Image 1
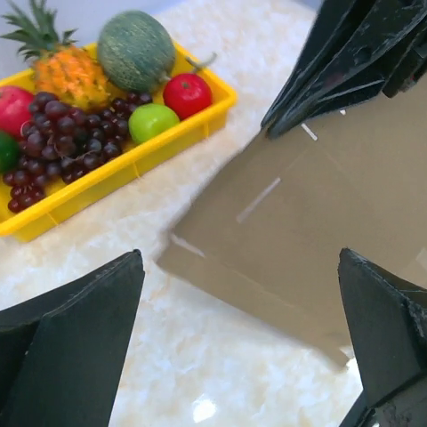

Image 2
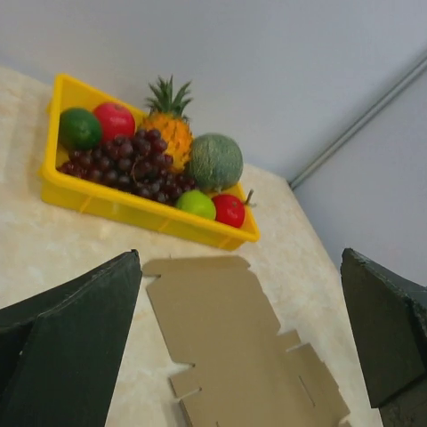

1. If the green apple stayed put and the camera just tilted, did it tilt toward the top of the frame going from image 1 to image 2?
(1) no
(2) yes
(2) yes
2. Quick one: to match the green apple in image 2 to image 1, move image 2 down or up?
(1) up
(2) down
(1) up
